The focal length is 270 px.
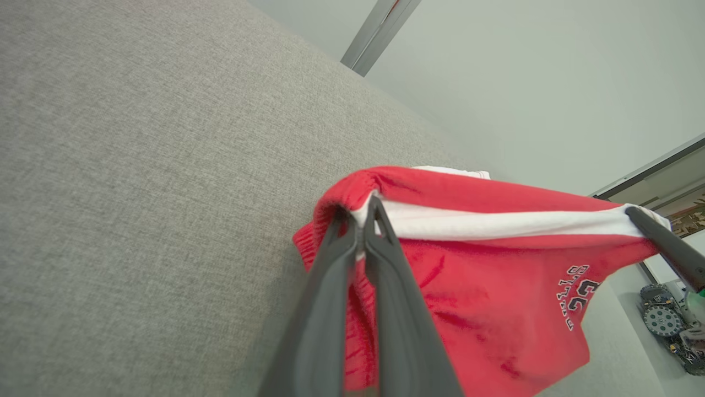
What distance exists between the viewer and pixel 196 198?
0.468ft

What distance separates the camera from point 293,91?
9.56 inches

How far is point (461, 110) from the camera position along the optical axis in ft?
2.427

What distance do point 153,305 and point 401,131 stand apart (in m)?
0.283

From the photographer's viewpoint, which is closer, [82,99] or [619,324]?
[82,99]

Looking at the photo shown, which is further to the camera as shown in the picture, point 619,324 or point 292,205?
point 619,324

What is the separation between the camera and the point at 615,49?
60.5 cm

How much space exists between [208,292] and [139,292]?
0.089 feet

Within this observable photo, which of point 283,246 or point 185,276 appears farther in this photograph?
point 283,246

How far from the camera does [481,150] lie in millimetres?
833

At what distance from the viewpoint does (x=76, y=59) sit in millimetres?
146

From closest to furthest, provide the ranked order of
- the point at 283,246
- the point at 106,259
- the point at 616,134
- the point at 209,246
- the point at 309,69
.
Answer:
the point at 106,259 → the point at 209,246 → the point at 283,246 → the point at 309,69 → the point at 616,134

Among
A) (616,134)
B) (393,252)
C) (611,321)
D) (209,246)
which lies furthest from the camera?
(616,134)

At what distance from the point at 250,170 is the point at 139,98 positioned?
7.6cm

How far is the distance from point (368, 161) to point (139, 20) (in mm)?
206

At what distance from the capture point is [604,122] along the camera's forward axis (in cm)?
74.6

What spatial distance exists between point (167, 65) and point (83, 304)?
0.155 m

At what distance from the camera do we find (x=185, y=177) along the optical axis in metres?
0.145

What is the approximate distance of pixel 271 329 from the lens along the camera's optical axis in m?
0.131

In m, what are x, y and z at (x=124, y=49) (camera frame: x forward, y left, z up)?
(0.168, 0.149, 0.091)

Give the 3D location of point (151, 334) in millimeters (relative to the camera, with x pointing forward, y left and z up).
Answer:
(106, 82, -59)

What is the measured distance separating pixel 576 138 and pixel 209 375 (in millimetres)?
1032

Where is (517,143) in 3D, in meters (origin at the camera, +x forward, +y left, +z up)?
(0.813, -0.505, 0.140)
